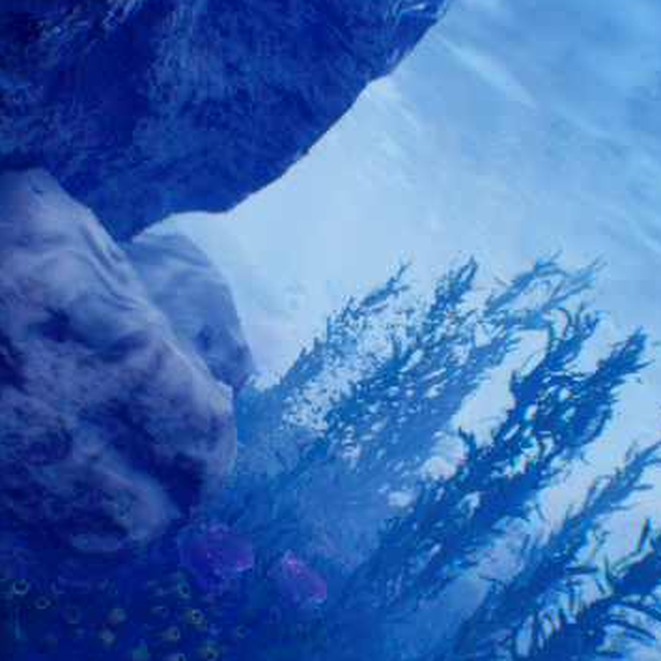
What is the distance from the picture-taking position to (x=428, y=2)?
7427mm

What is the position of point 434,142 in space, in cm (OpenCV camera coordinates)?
(472, -864, 2888)

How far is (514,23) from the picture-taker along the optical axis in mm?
16593

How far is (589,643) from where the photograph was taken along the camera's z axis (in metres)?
7.07

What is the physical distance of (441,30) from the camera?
19868mm

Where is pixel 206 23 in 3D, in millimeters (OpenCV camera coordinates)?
(-1260, -3036, 6112)

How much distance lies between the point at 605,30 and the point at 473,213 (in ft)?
62.5

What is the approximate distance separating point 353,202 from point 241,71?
184 ft

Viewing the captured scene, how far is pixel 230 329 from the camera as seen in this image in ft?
26.6

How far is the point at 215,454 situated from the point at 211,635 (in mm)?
2339

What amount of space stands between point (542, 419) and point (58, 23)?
6657mm

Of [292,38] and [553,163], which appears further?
[553,163]

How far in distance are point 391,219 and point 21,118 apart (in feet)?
165

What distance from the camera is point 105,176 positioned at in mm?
6771

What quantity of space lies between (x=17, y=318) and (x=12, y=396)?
0.61 m

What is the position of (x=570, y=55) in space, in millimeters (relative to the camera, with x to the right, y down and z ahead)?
(5942, -6826, 15862)

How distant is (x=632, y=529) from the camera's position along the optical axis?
3358cm

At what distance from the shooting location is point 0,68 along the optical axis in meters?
3.89

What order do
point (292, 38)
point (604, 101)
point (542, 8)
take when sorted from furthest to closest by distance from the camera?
1. point (604, 101)
2. point (542, 8)
3. point (292, 38)

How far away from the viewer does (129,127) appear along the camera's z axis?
228 inches

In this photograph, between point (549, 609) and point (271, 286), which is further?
point (271, 286)

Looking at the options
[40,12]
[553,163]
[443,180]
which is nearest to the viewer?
[40,12]

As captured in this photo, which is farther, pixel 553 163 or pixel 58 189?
pixel 553 163
